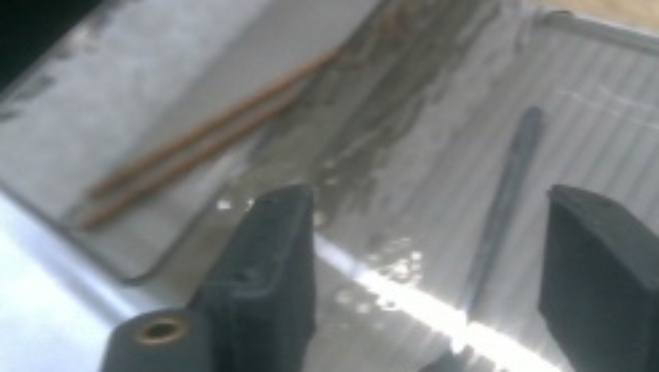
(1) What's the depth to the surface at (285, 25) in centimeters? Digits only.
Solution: 39.0
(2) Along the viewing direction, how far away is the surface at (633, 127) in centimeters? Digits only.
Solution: 26.9
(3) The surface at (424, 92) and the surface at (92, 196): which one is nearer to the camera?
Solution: surface at (424, 92)
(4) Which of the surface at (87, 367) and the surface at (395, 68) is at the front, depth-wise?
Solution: surface at (395, 68)
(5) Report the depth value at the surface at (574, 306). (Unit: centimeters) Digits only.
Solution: 8.6
